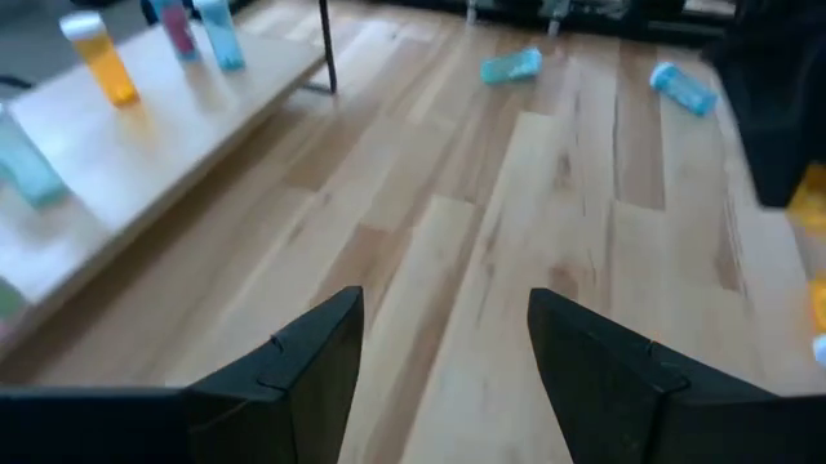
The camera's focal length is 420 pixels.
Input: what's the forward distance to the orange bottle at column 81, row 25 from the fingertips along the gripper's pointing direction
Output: 23.8 cm
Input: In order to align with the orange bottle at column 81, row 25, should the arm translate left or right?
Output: left
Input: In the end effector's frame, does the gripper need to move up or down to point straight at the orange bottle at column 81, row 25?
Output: up
